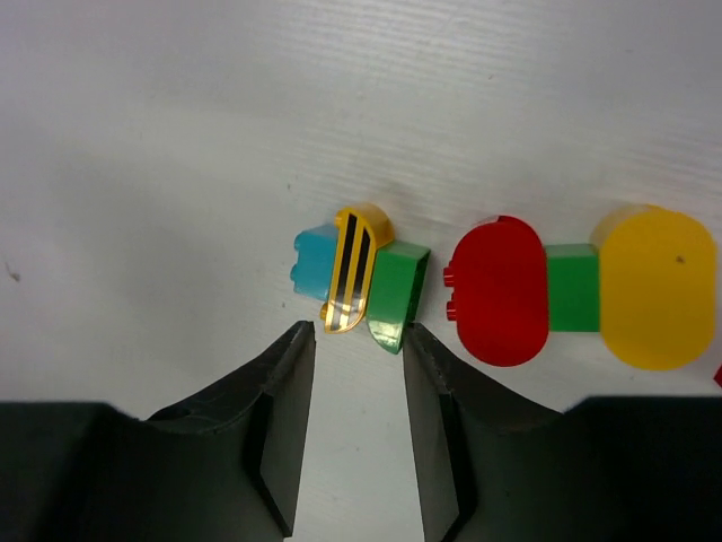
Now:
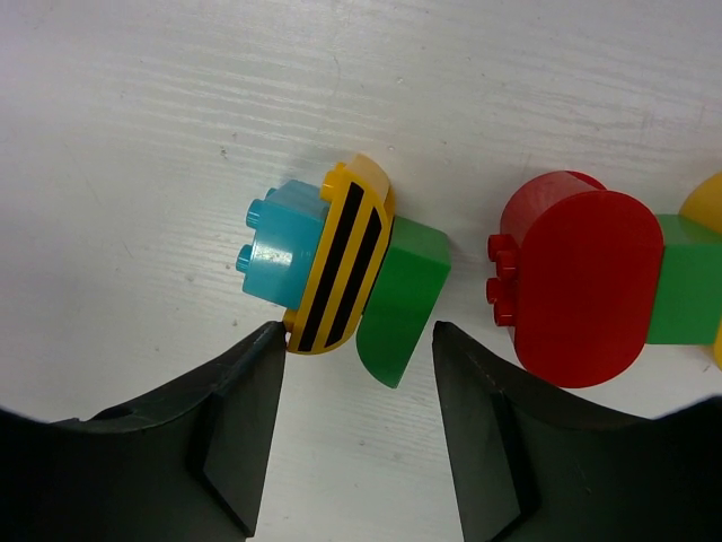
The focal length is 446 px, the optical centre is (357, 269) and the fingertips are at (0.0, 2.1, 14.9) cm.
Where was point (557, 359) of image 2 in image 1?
[488, 344]
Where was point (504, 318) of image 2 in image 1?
[450, 315]
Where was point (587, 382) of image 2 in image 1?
[513, 362]
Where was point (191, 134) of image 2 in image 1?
[271, 175]
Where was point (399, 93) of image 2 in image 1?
[398, 154]
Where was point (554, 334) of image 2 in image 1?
[483, 325]
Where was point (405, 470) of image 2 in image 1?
[392, 439]
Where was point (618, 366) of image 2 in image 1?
[533, 349]
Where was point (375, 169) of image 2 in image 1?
[371, 205]
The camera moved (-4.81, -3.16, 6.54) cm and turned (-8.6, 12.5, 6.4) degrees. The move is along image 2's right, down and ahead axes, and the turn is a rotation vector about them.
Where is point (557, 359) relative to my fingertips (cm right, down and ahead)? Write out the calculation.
In image 1: (488, 344)
Lens distortion: small
With the camera's turn undone = (488, 344) rotated by (8.6, -12.5, -6.4) degrees = (390, 266)
Shift in x = 390 - 557 = -167 px
Pixels from centre = 390 - 357 = 33 px
Depth = (focal length × move right - pixels from centre × move ahead) / shift = (446 × (-4.81) - 33 × 6.54) / (-167) = (-2145.26 - 215.82) / (-167) = -2361.08 / (-167) = 14.1 cm
Right of the camera = (x - centre x) × depth / focal length = (557 - 357) × 14.1 / 446 = 6.3 cm
Down from the camera = (y - centre y) × depth / focal length = (359 - 269) × 14.1 / 446 = 2.8 cm
From the fingertips = (right, down, depth) - fingertips = (6.3, 2.8, 14.1) - (0.0, 2.1, 14.9) = (6.3, 0.7, -0.8) cm
Between the fingers? no
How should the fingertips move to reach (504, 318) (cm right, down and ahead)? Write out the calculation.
In image 1: (450, 315)
Lens distortion: small
With the camera's turn undone = (450, 315) rotated by (8.6, -12.5, -6.4) degrees = (352, 242)
Shift in x = 352 - 504 = -152 px
Pixels from centre = 352 - 357 = -5 px
Depth = (focal length × move right - pixels from centre × move ahead) / shift = (446 × (-4.81) - (-5) × 6.54) / (-152) = (-2145.26 - (-32.7)) / (-152) = -2112.56 / (-152) = 13.9 cm
Right of the camera = (x - centre x) × depth / focal length = (504 - 357) × 13.9 / 446 = 4.6 cm
Down from the camera = (y - centre y) × depth / focal length = (318 - 269) × 13.9 / 446 = 1.5 cm
From the fingertips = (right, down, depth) - fingertips = (4.6, 1.5, 13.9) - (0.0, 2.1, 14.9) = (4.6, -0.6, -1.0) cm
Between the fingers? maybe
